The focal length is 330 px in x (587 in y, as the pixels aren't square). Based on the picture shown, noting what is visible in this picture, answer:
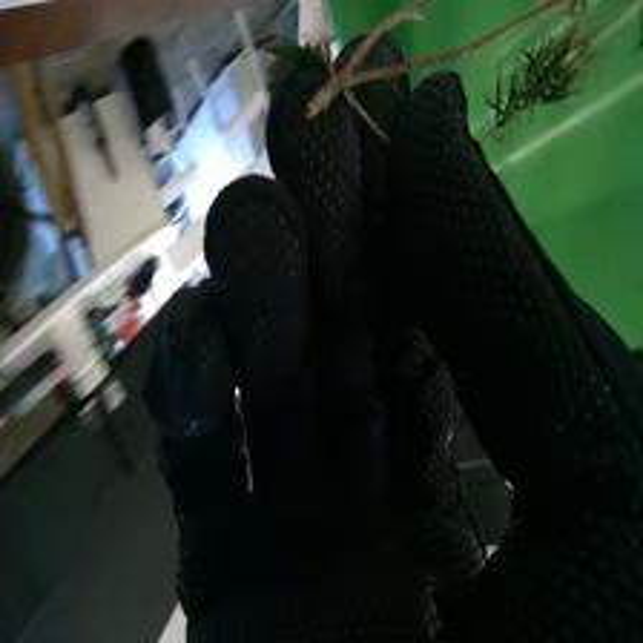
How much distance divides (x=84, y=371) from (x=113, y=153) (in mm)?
1541

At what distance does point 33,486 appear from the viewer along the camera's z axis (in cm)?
65.4

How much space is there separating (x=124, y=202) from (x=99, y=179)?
14.1 cm

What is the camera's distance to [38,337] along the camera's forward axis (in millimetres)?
566

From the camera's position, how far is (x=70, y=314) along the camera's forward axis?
0.589 metres

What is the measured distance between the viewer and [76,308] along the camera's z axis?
1.963 feet

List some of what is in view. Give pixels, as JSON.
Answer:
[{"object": "brown twig", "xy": [417, 61]}]

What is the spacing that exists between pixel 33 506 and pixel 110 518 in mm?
136

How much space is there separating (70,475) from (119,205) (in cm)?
142.1

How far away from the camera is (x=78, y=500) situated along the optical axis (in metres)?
0.696

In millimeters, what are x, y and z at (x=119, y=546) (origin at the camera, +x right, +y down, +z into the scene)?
(-466, 290, 728)

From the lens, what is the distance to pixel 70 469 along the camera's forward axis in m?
0.696

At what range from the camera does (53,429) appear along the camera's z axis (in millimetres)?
695

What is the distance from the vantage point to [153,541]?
775mm

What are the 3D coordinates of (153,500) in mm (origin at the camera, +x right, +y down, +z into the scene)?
(-419, 251, 789)
